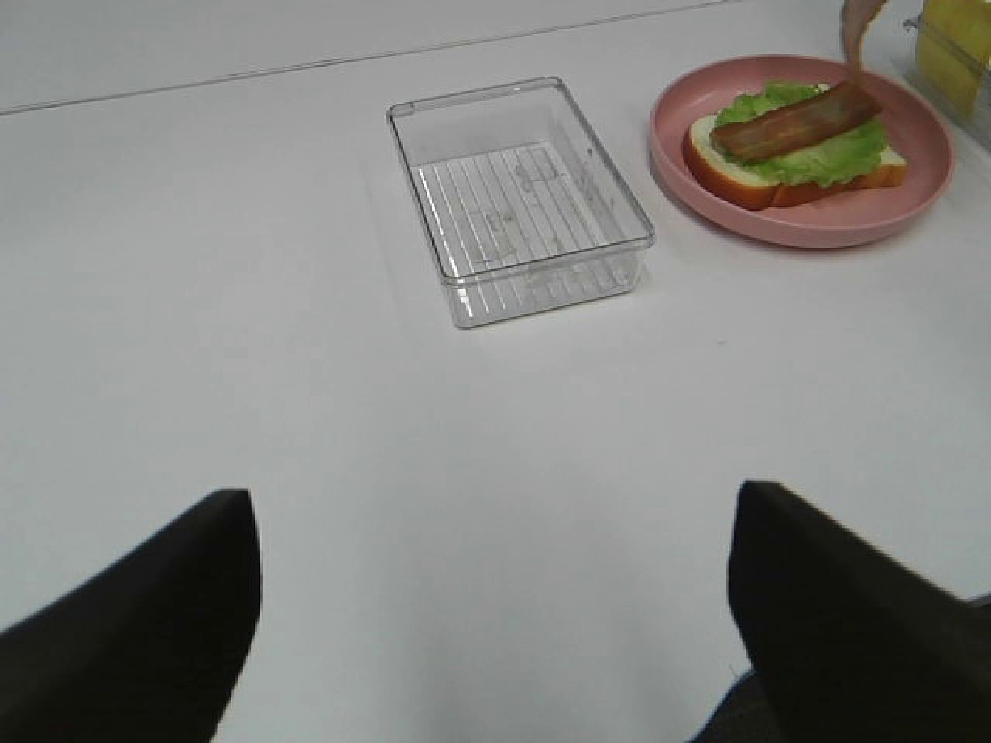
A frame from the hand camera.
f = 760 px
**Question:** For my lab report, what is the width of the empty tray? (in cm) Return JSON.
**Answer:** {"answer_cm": 13.4}

